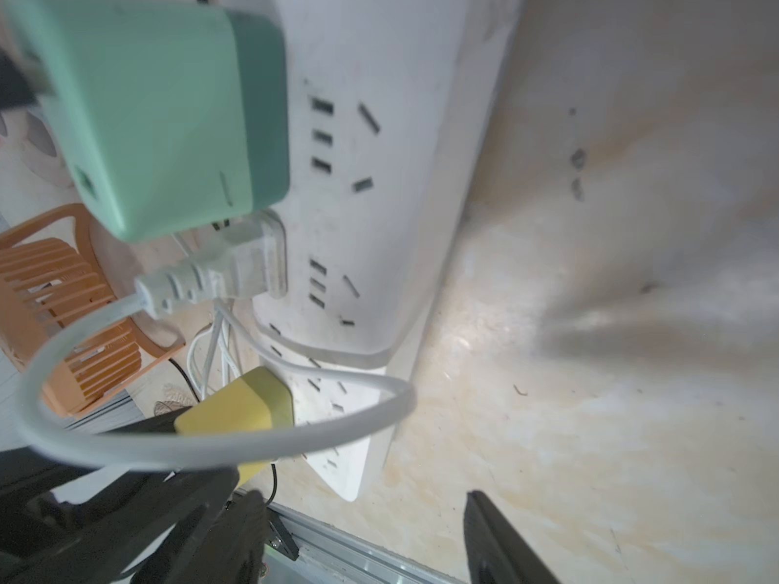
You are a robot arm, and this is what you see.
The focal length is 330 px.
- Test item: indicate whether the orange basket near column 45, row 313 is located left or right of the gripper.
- Left
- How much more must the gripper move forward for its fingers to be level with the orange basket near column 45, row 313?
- ~13.5 centimeters
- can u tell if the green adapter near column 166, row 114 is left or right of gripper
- Left
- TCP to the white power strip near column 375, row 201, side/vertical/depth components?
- Right by 0.1 centimeters, up by 7.3 centimeters, forward by 1.8 centimeters
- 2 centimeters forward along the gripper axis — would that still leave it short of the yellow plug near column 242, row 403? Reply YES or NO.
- YES
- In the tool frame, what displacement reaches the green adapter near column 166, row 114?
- Left by 4.0 centimeters, up by 9.0 centimeters, forward by 1.0 centimeters
